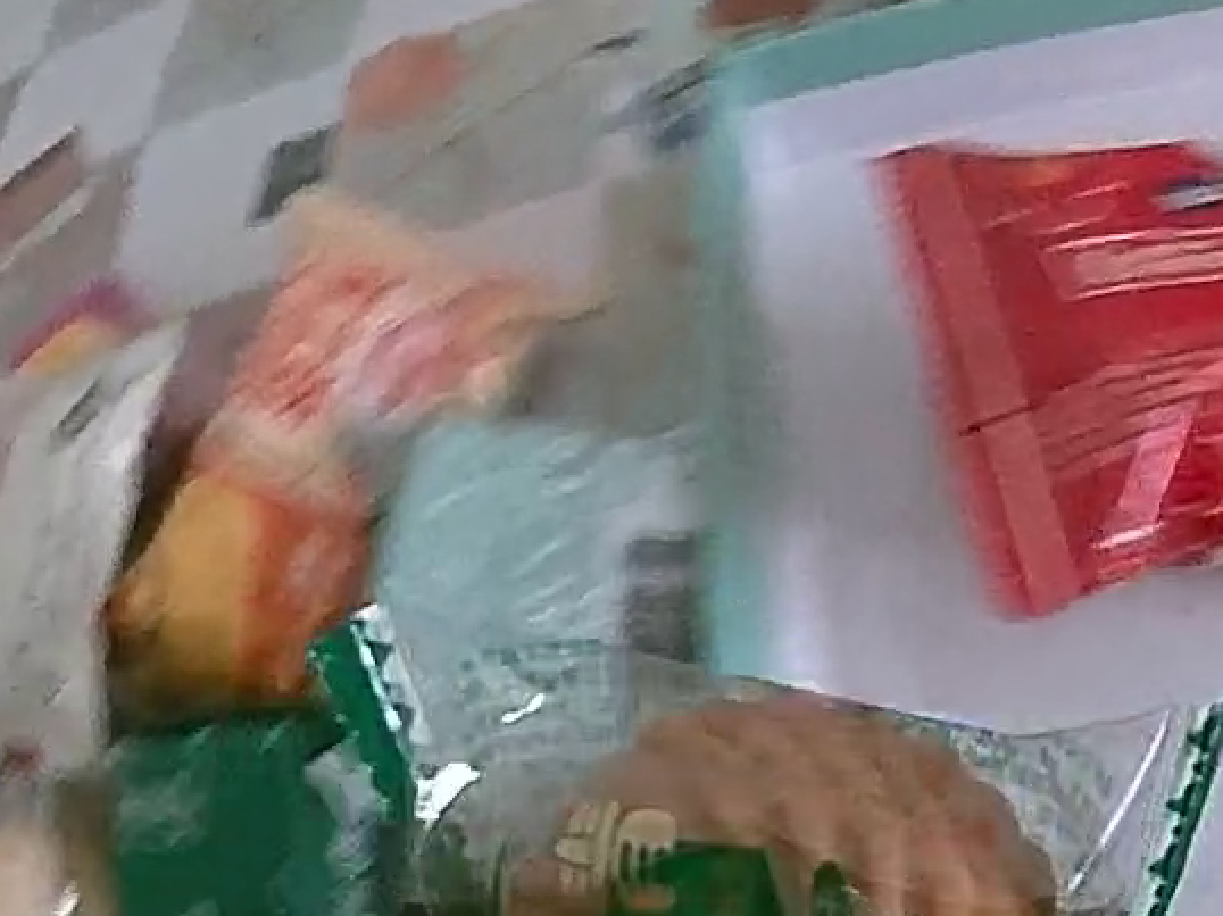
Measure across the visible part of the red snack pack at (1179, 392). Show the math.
Real span ≈ 6.0 cm
Edges: (1171, 142), (1186, 564)
Apparent span = √((1186 - 1171)² + (564 - 142)²) = 422 px
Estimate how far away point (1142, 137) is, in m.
0.239
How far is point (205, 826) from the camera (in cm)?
20.5
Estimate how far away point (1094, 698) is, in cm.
20.5
